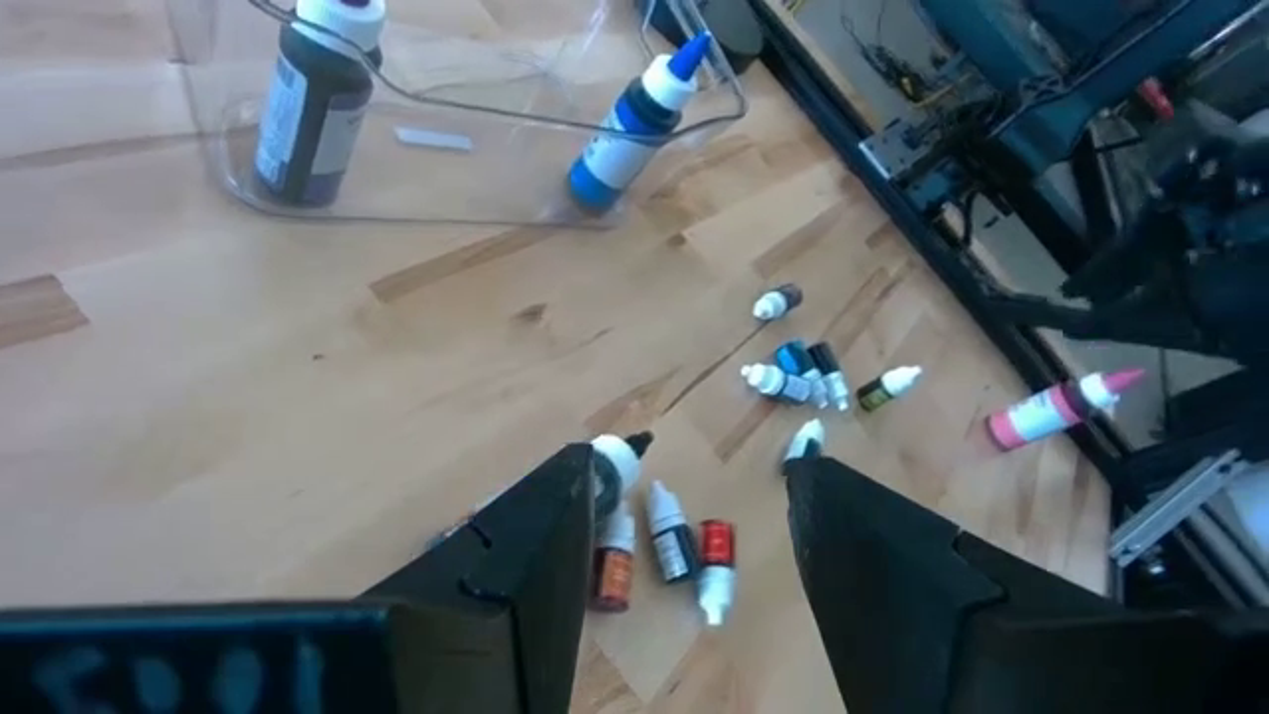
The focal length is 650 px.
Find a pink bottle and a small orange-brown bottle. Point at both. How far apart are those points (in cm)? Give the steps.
Pink bottle: pixel (1067, 403), depth ~ 50.9 cm
Small orange-brown bottle: pixel (615, 554), depth ~ 28.8 cm
Gap across the image ~ 35.7 cm
Depth gap = 50.9 - 28.8 = 22.1 cm
Total distance = sqrt(gap across the image**2 + depth gap**2) = sqrt(35.7**2 + 22.1**2) = 42.0 cm
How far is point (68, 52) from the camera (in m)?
0.271
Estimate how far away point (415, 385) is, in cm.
29.2
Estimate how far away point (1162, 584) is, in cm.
61.4
